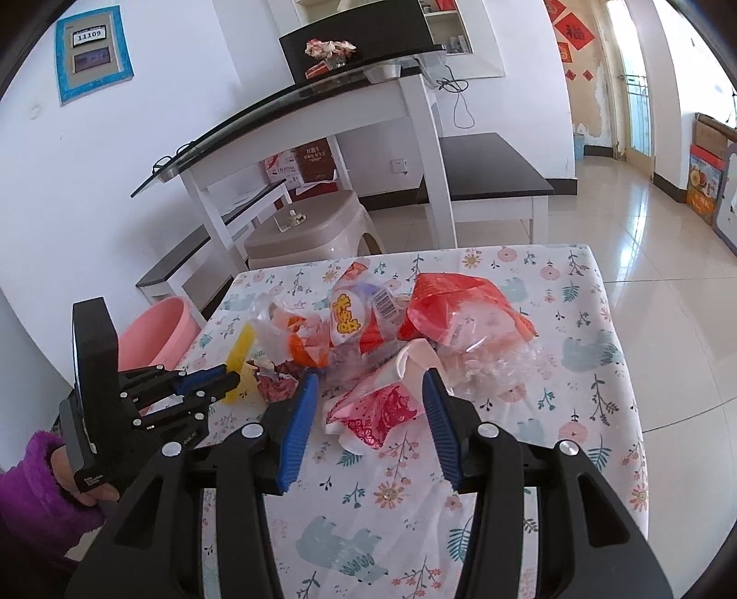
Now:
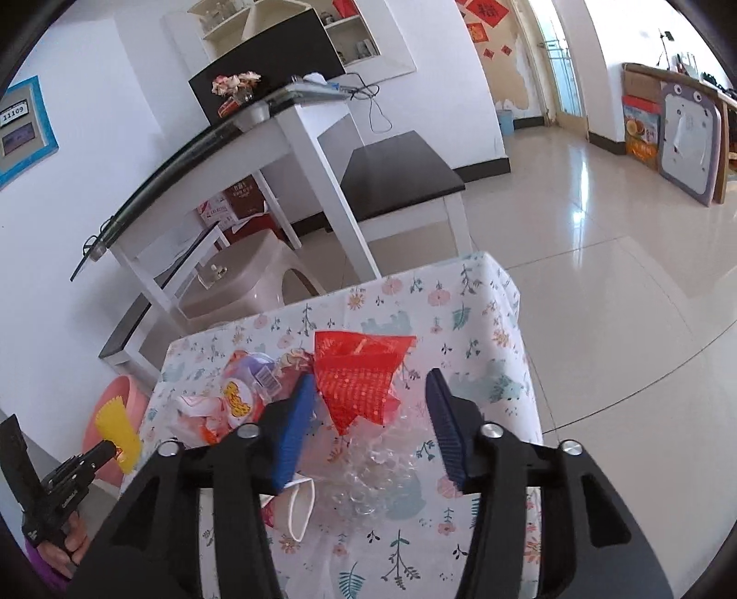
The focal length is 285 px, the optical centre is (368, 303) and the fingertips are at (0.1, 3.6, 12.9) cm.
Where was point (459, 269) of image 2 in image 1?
[566, 254]
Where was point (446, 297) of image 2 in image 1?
[556, 274]
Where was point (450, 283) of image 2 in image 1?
[559, 263]
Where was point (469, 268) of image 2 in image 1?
[575, 255]
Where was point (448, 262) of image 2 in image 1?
[557, 246]
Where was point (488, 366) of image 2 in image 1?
[598, 334]
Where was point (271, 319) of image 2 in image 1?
[374, 262]
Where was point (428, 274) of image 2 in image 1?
[540, 251]
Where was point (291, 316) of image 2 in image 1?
[399, 263]
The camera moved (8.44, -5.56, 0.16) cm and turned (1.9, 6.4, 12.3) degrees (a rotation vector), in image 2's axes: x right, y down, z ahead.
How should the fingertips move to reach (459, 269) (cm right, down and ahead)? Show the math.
In image 1: (566, 254)
Lens distortion: too large to triangulate
Estimated depth ~ 29.0 cm
Right of the camera ~ 9.6 cm
Down from the camera ~ -3.6 cm
From the fingertips = (right, down, depth) - fingertips = (9.6, -3.6, 29.0) - (0.1, 3.6, 12.9) = (9.5, -7.2, 16.1) cm
Between the fingers? no
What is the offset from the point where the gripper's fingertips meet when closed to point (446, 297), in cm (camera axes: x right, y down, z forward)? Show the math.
In image 1: (556, 274)
Lens distortion: too large to triangulate
Estimated depth ~ 27.8 cm
Right of the camera = (x - centre x) * depth / focal length = (446 - 368) * 27.8 / 285 = 7.6 cm
Down from the camera = (y - centre y) * depth / focal length = (297 - 303) * 27.8 / 285 = -0.6 cm
From the fingertips = (right, down, depth) - fingertips = (7.6, -0.6, 27.8) - (0.1, 3.6, 12.9) = (7.5, -4.2, 14.9) cm
Between the fingers? no
